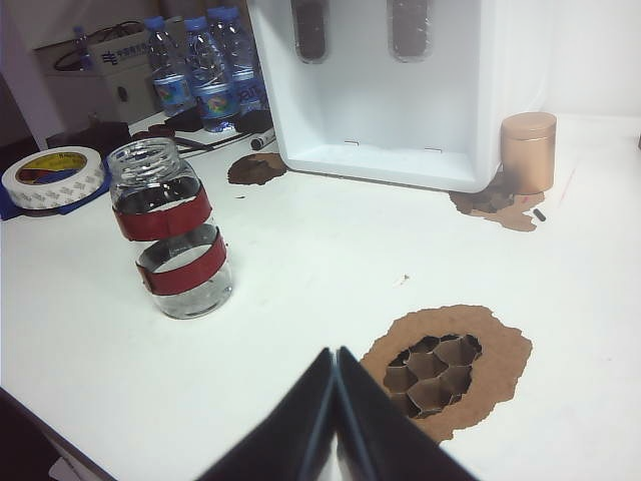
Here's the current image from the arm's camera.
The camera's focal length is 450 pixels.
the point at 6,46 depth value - 75.0 in
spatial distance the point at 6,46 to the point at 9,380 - 84.0 in
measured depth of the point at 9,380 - 12.9 in
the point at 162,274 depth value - 12.8 in
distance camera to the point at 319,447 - 2.8 in
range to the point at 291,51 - 19.3 in
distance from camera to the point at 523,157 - 16.6 in
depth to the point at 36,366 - 13.3 in
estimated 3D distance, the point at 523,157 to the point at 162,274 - 12.9 in
